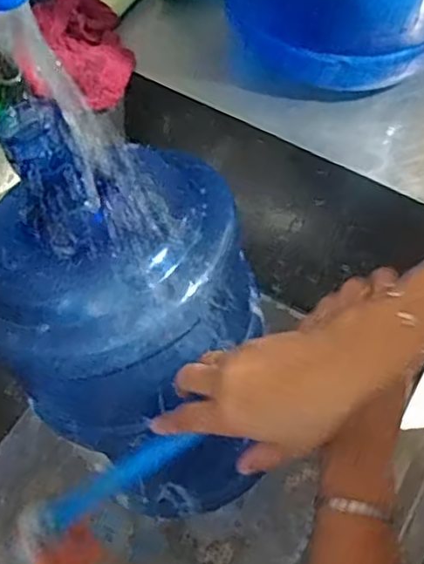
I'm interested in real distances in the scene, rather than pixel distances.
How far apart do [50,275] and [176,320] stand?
0.106 metres

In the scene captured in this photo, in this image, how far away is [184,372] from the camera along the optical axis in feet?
1.442

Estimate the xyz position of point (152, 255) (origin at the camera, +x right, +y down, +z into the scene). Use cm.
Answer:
(-4.7, -2.0, 49.6)

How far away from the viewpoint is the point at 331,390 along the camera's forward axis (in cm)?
37.6

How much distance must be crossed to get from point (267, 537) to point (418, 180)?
476mm

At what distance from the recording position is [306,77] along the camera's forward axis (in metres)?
0.653

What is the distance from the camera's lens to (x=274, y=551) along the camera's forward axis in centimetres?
78.6

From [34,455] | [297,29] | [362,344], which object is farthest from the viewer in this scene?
[34,455]

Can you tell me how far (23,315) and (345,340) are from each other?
0.841 feet

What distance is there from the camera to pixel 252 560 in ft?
2.572

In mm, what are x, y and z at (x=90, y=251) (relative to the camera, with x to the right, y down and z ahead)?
(-94, -23, 485)

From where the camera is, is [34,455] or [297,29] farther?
[34,455]

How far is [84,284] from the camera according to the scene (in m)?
0.483

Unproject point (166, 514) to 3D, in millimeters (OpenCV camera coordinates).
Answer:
(-51, 258, 686)

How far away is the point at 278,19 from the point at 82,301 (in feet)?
1.279

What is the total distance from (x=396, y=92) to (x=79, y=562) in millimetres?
669

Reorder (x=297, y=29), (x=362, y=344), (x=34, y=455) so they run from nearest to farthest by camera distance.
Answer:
(x=362, y=344) → (x=297, y=29) → (x=34, y=455)

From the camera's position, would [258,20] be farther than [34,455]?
No

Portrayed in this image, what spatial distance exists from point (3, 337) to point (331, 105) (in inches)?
16.27

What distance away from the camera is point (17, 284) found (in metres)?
0.498

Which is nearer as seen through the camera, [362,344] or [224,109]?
[362,344]

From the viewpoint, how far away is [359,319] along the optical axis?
0.374 meters

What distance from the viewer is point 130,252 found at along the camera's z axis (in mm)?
492
